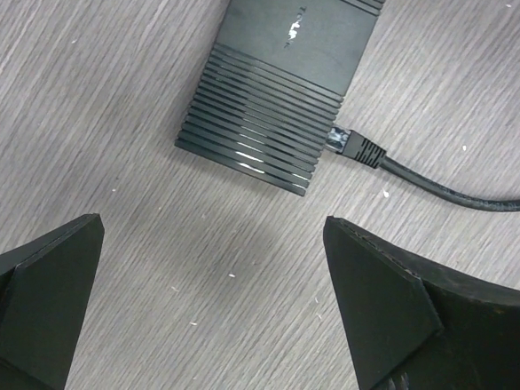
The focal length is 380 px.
1. What about the black ribbed plastic network switch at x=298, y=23, within 0.2 m of the jaw tips? (Y/N)
Y
